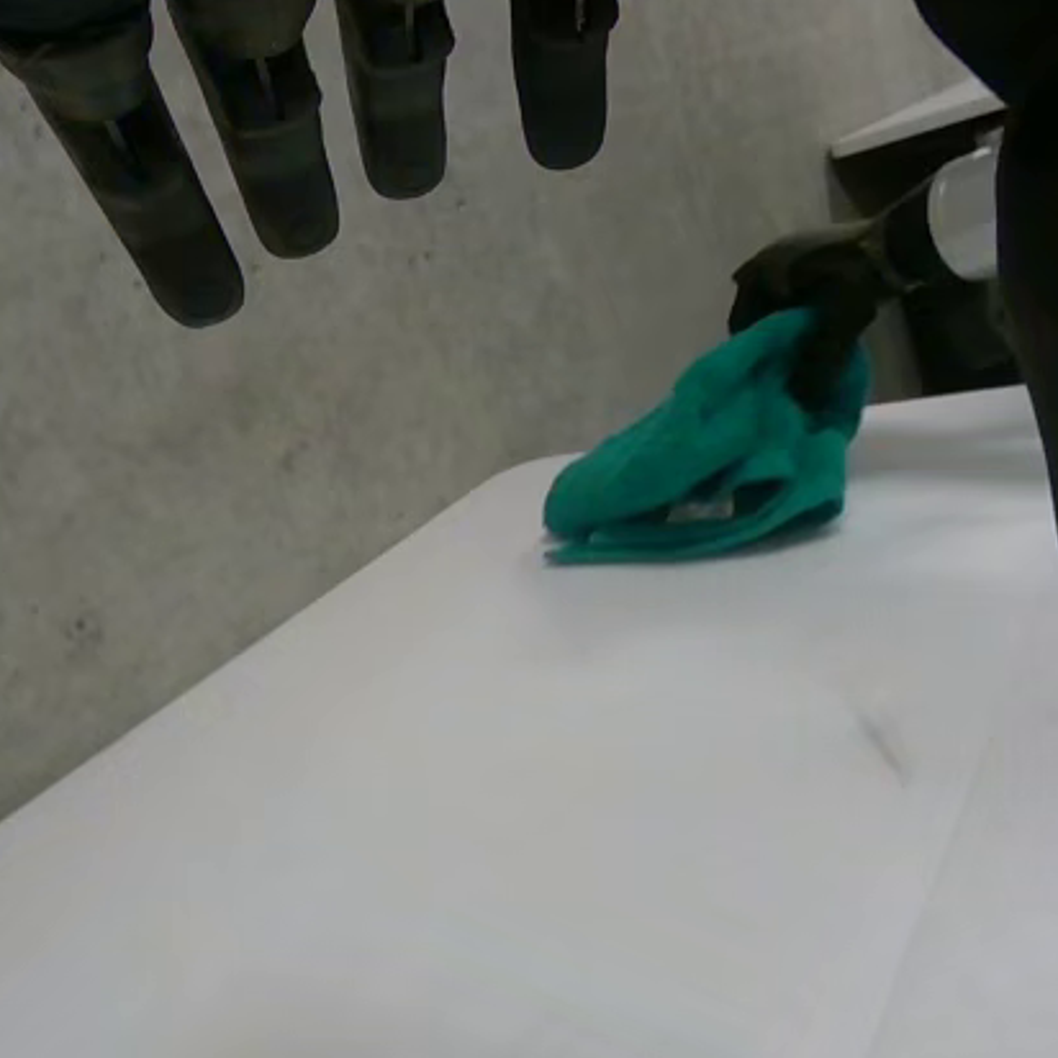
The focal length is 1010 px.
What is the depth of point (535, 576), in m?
0.670
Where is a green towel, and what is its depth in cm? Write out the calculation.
Pixel: (728, 468)
Endpoints: (685, 374), (733, 547)
Span in pixels = √((733 - 685)² + (547 - 374)²) = 180 px
Real span ≈ 11.5 cm
Depth = focal length · real span / span in pixels = 1010 · 11.5 / 180 = 64.5 cm
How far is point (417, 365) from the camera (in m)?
0.897
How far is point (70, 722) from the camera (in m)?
0.639
